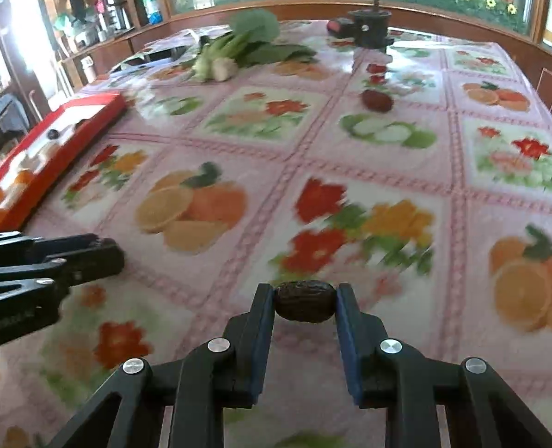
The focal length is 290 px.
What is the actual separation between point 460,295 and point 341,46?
1.361ft

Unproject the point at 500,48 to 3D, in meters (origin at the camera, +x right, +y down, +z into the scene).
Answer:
(0.414, -0.334, 0.331)

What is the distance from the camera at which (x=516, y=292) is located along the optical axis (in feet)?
0.360

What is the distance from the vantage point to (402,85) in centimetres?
27.5

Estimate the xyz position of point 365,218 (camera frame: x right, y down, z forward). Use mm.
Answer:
(54, -3, 168)

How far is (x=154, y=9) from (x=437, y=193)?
5.520 ft

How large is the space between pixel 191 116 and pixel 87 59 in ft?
4.883

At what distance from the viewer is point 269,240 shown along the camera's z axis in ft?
0.554

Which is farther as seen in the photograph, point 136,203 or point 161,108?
point 161,108

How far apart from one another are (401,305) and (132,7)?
187.1 cm

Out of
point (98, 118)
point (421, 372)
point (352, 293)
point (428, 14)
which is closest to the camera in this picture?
point (421, 372)

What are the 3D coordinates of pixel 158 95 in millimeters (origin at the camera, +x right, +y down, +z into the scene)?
(-166, -176, 343)

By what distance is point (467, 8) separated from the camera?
27.78 inches

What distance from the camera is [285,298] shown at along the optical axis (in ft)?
0.375

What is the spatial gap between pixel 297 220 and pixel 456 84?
27.2 centimetres

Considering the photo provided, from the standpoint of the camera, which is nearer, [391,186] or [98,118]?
[391,186]

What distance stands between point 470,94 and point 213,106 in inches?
11.48

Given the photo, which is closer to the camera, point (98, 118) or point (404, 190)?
point (404, 190)

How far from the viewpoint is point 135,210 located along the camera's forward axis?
0.665ft

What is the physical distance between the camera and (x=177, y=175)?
0.220 metres

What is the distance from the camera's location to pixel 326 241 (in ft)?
0.532

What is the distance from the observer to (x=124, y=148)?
26.6 centimetres

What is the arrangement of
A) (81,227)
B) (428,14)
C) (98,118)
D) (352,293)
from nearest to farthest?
(352,293) < (81,227) < (98,118) < (428,14)
